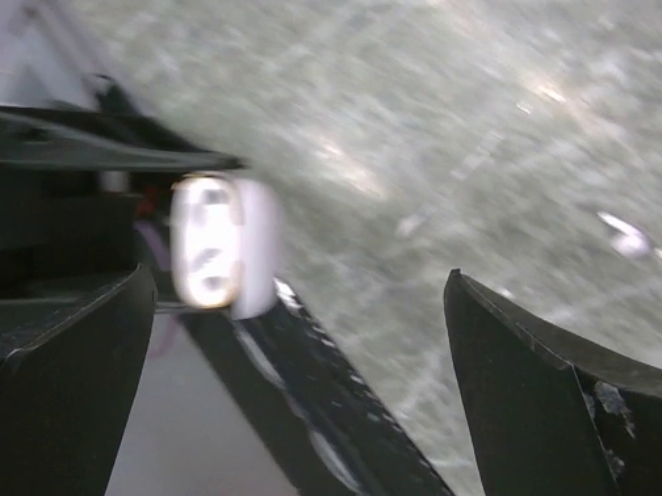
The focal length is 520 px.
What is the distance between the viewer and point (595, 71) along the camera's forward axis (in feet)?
1.13

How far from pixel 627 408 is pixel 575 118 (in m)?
0.33

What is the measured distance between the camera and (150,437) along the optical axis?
542mm

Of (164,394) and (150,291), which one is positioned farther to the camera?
(164,394)

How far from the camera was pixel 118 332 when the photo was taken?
0.401 feet

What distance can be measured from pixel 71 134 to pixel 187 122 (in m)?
0.33

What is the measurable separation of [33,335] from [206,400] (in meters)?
0.44

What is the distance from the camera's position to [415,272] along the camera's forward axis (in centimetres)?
40.7

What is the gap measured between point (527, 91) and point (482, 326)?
0.982 ft

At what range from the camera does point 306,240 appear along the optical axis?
451 mm

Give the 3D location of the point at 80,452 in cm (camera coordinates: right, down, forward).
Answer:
(-5.0, 4.1, 10.4)

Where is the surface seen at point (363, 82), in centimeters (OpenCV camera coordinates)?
(2.6, -13.8, 42.2)

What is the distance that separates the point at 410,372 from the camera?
0.41m

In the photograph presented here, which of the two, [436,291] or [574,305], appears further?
[436,291]

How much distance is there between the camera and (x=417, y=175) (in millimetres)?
404

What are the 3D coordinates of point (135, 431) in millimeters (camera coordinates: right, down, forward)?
(-208, 195, 552)

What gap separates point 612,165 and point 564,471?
1.036 feet

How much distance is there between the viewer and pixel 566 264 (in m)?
0.36

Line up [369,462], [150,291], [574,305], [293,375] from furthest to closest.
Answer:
[293,375] > [369,462] > [574,305] > [150,291]

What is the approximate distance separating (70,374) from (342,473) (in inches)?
14.97

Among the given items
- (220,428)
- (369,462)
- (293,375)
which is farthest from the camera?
(220,428)

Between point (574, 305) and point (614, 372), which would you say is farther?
point (574, 305)

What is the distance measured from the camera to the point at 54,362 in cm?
9.3
